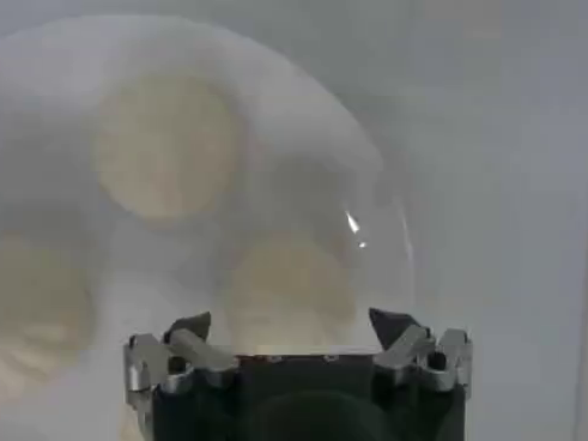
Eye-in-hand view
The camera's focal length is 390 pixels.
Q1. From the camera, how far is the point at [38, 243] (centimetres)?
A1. Maybe 20.4 centimetres.

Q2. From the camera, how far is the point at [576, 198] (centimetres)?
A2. Maybe 33.9 centimetres.

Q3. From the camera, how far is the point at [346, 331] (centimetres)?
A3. Maybe 26.0 centimetres.

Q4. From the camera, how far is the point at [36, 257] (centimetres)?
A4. Maybe 20.3 centimetres.

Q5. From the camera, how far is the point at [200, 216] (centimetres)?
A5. Maybe 23.3 centimetres.

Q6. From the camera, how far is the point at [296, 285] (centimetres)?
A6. Maybe 25.2 centimetres.

